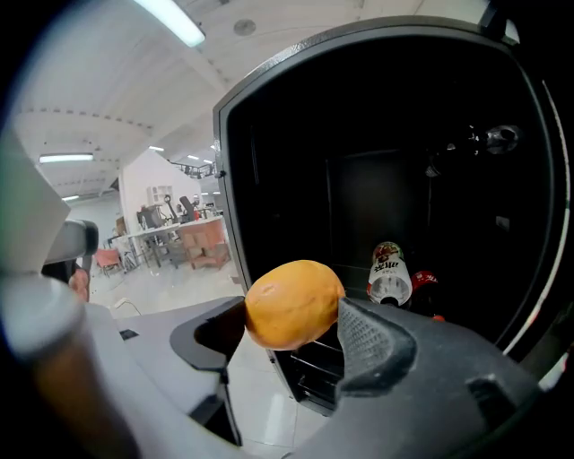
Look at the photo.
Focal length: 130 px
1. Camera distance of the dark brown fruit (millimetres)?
no dark brown fruit in view
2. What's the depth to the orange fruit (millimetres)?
97
